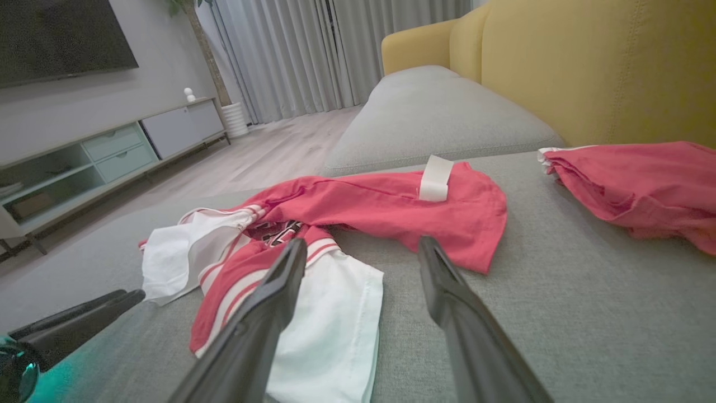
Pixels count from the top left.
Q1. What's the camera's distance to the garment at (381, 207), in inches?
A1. ~10.5 in

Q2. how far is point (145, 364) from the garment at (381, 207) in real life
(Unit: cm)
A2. ~23.6 cm

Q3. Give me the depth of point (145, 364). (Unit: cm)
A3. ~21.2 cm

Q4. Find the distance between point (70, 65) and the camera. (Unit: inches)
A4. ~69.8 in

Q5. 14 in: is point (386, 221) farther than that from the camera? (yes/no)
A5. no

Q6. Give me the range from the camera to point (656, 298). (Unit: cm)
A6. ~17.1 cm

